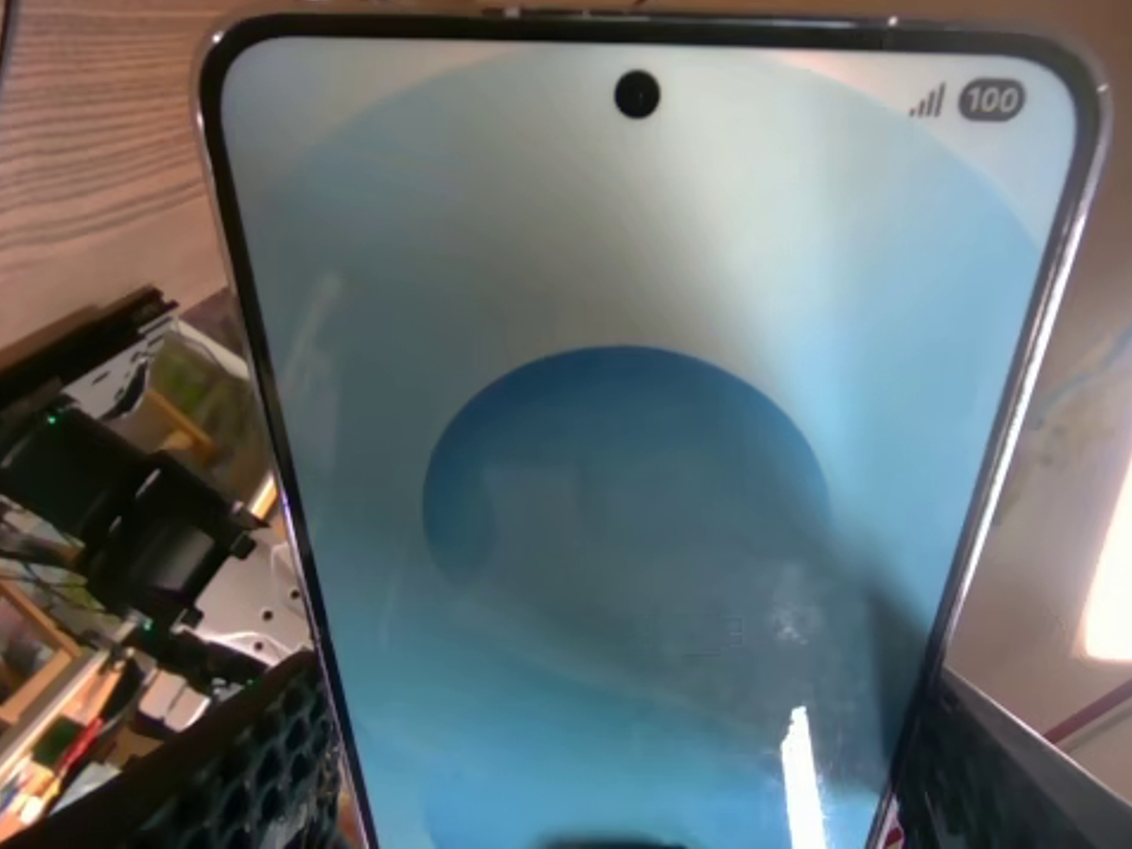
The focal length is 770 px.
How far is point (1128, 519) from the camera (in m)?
1.967
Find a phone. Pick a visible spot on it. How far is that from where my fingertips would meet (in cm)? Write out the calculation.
Where the fingertips would meet: pixel (614, 697), depth ≈ 9.5 cm
Phone: pixel (650, 253), depth ≈ 6.7 cm
Forward = object depth - fingertip depth = 6.7 - 9.5 = -2.8 cm
Right of the fingertips ≈ 0.3 cm
Down from the fingertips ≈ -4.9 cm
Distance = √(forward² + right² + down²) = √((-2.8)² + 0.3² + (-4.9)²) = 5.7 cm
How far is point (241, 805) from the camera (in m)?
0.077
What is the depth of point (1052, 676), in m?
2.089
